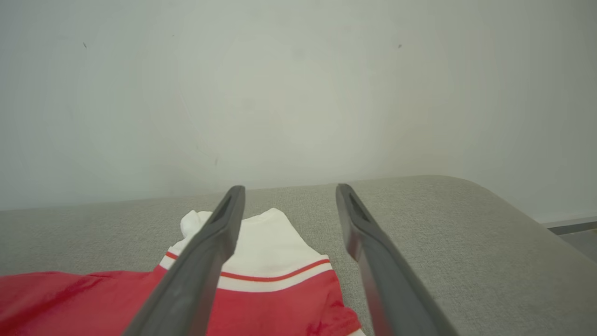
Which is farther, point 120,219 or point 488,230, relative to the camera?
point 120,219

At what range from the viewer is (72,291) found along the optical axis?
7.40 inches

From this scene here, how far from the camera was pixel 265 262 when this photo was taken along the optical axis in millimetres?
216

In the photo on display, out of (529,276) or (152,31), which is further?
(152,31)

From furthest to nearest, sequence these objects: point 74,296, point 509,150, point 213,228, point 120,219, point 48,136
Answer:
point 509,150 → point 48,136 → point 120,219 → point 74,296 → point 213,228

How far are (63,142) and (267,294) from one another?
1.916 feet

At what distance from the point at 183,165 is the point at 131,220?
23.5 centimetres

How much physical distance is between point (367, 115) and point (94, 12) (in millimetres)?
530

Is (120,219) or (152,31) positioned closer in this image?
(120,219)

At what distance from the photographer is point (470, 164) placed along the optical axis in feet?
1.742

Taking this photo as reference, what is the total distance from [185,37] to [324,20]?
0.249m

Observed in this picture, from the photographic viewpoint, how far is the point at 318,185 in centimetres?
35.7

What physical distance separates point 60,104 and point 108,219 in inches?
13.31

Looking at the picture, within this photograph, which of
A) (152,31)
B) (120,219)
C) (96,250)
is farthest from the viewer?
(152,31)

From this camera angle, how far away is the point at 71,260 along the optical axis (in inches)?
8.93

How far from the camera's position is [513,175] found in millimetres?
549

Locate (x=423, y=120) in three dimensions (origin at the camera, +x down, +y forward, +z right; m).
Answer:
(-0.137, 0.482, 0.262)

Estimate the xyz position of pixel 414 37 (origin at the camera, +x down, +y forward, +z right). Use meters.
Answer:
(-0.271, 0.414, 0.210)

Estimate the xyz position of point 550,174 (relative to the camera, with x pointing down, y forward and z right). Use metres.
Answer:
(-0.025, 0.552, 0.632)

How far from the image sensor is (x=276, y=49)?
41.4 centimetres

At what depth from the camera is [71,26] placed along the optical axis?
0.380 metres

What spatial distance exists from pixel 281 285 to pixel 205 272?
0.139 m

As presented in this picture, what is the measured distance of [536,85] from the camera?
455mm
